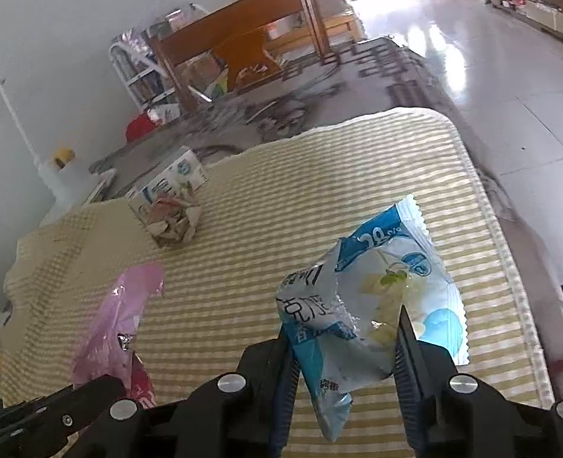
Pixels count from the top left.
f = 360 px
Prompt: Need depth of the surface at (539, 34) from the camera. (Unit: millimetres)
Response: Approximately 1988 millimetres

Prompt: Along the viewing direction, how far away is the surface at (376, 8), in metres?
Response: Approximately 3.950 metres

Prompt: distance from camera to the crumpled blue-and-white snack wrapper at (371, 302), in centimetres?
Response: Approximately 11.5 centimetres

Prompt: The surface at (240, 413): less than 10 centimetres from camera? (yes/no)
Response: Yes

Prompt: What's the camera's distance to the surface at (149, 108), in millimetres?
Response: Approximately 1220 millimetres

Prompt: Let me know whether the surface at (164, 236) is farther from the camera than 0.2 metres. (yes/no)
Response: Yes

